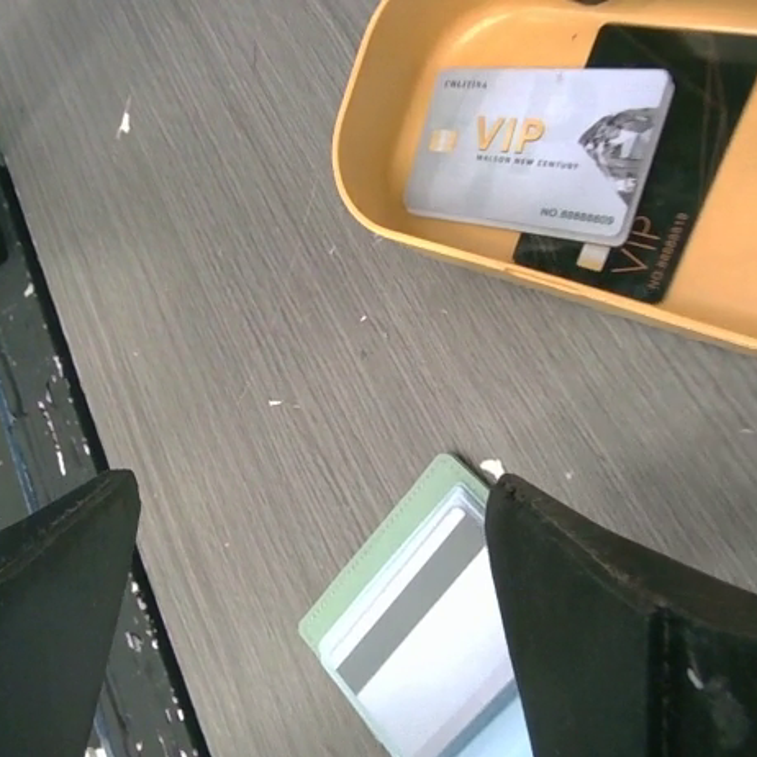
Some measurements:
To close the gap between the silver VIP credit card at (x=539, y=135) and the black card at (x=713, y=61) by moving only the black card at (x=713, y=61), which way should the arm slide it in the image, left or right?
Left
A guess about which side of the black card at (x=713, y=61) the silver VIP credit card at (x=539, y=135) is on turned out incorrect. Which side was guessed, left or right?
Right
